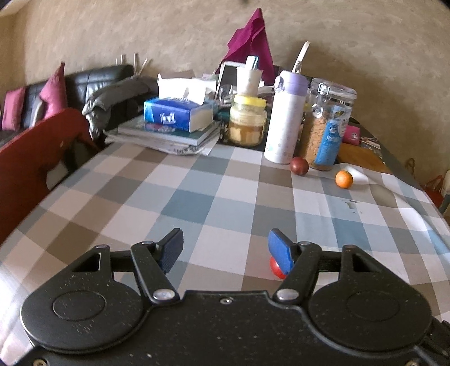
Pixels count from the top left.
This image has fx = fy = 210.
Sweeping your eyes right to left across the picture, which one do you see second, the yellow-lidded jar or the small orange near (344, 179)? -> the yellow-lidded jar
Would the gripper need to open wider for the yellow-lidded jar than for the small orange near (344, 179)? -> yes
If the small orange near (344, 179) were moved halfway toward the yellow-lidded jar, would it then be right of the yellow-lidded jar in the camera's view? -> yes
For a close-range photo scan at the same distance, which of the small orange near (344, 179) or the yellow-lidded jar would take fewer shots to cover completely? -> the small orange
